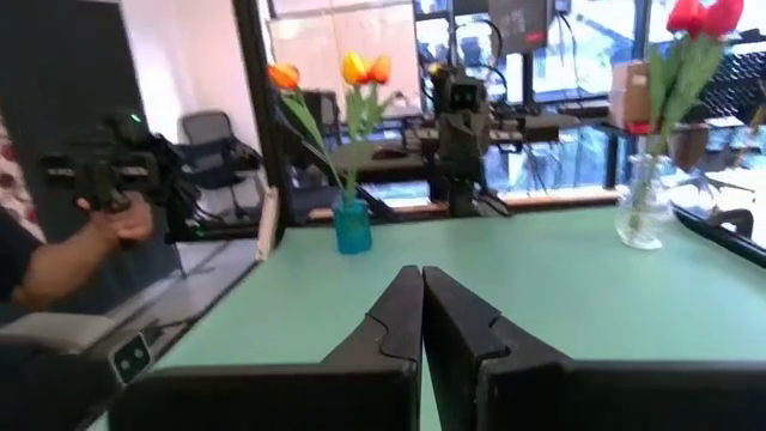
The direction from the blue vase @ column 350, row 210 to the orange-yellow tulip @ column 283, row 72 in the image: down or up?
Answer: up
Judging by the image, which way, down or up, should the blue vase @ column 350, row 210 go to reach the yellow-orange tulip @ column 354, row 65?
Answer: up
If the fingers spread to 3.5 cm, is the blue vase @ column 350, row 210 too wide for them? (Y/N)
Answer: Y
